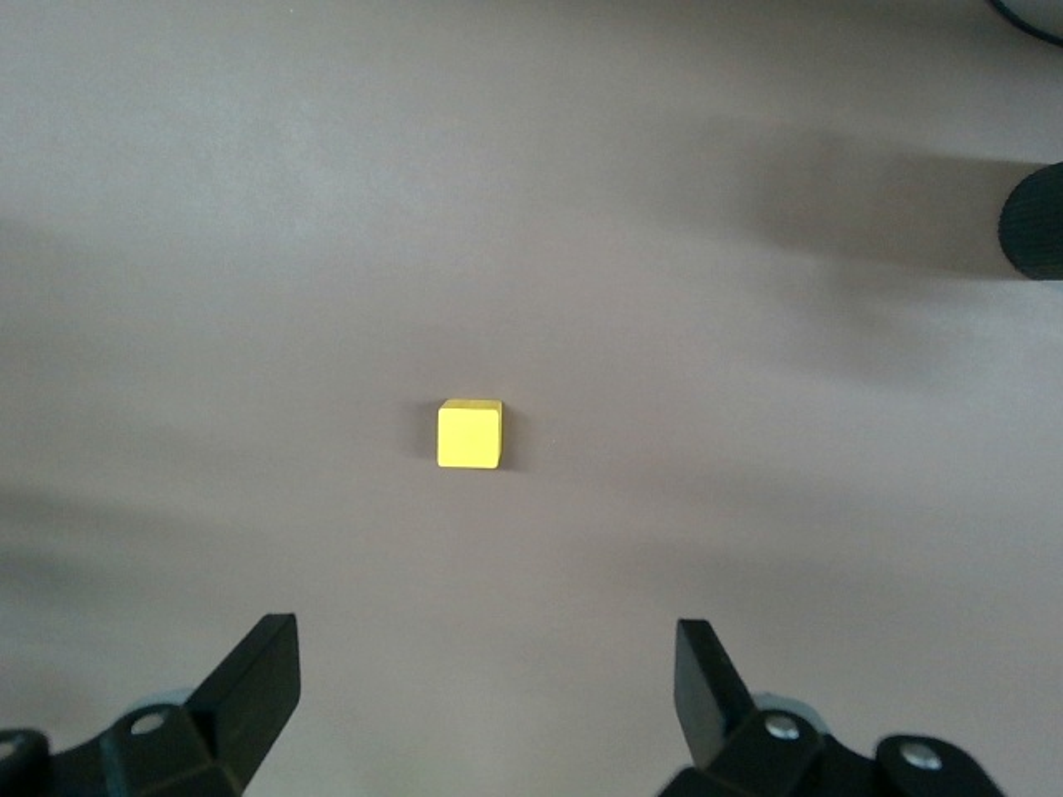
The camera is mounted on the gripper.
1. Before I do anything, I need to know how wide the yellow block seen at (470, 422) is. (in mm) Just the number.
50
